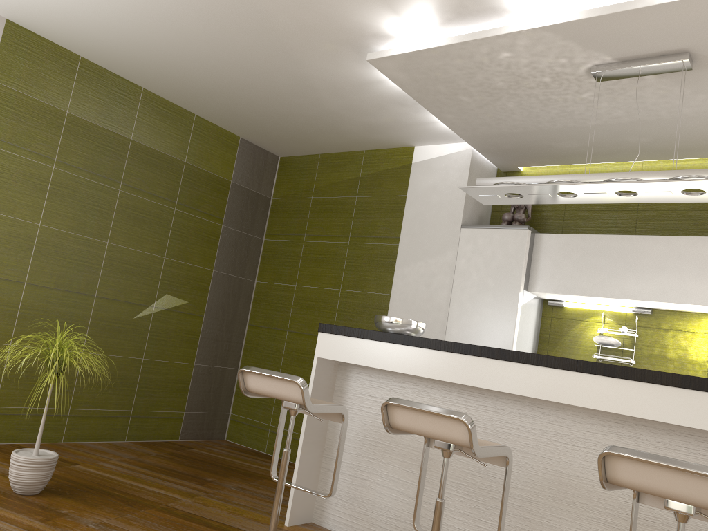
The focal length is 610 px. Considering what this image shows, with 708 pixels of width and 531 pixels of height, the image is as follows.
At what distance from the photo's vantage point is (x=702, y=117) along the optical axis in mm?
3550

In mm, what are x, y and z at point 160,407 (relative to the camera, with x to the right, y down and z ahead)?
(-1613, 1182, 5099)

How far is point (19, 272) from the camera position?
4160mm

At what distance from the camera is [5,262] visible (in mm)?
4081

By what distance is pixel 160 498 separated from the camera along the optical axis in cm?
351

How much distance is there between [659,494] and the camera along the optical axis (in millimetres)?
1875

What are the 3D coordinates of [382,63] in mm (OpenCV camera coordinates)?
(166, -1173, 3558)

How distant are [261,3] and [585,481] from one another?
2.88 metres

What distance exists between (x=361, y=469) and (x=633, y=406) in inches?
60.9

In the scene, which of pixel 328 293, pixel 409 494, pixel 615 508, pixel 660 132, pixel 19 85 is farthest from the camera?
pixel 328 293

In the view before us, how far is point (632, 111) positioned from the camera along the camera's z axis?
3.63 m

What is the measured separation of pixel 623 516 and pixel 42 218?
395 centimetres

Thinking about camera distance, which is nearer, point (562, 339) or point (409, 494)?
point (409, 494)

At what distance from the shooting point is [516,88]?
3583 millimetres

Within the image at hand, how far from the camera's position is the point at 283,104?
4666mm

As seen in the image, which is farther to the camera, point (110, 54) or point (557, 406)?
point (110, 54)

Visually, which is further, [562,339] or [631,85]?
[562,339]

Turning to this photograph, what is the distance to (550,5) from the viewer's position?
9.49 ft

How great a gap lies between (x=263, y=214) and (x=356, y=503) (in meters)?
3.23

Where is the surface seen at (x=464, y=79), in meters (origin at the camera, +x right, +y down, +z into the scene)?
(0.65, -1.09, 3.58)

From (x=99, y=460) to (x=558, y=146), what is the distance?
3.84 metres

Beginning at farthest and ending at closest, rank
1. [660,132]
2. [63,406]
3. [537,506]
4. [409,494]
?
[63,406] → [660,132] → [409,494] → [537,506]

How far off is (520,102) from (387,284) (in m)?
1.83
